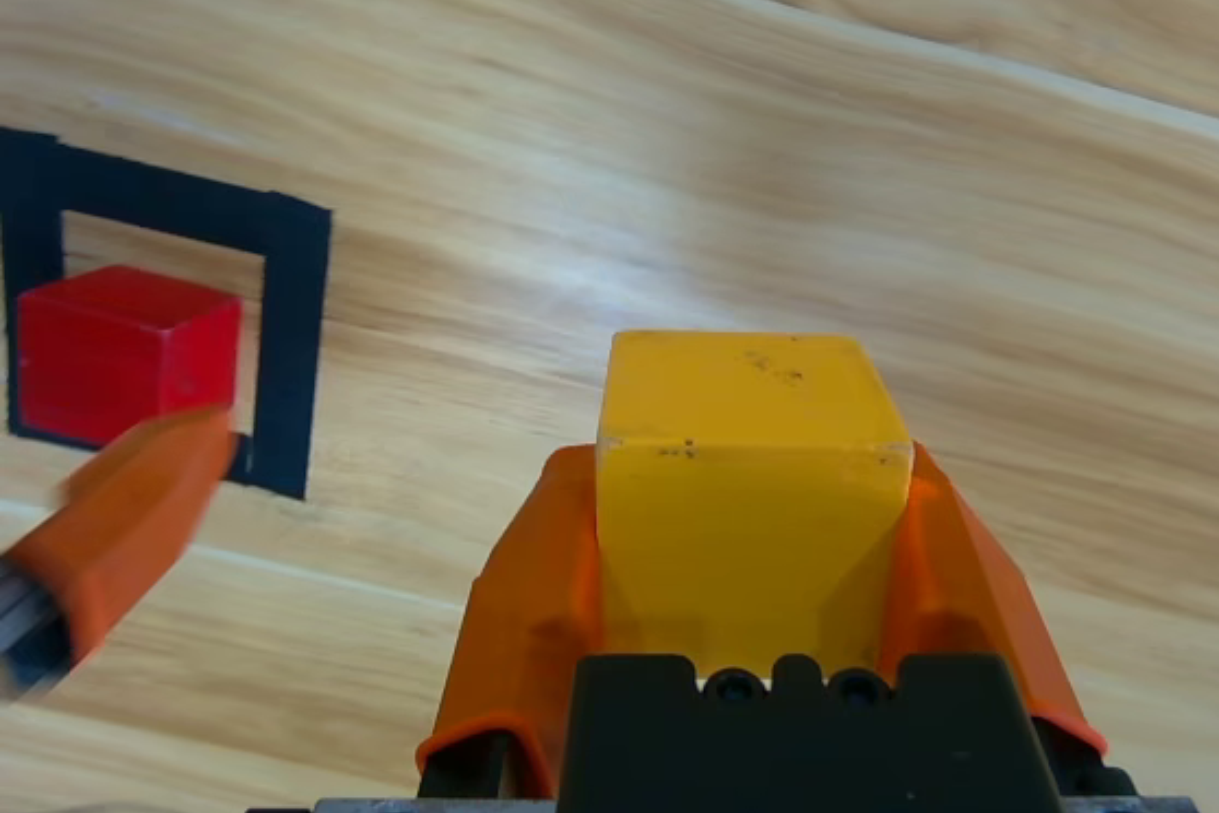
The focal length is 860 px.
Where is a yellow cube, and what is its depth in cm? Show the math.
Position in the image: (754, 451)
Opposite edges: (597, 503), (905, 503)
Size in the image = 905 - 597 = 308 px
Real size ≈ 4.3 cm
Depth = focal length · real size / size in the image = 860 · 4.3 / 308 = 12.0 cm
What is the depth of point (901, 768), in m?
0.07
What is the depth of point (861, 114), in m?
0.24
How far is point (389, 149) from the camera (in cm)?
25.1
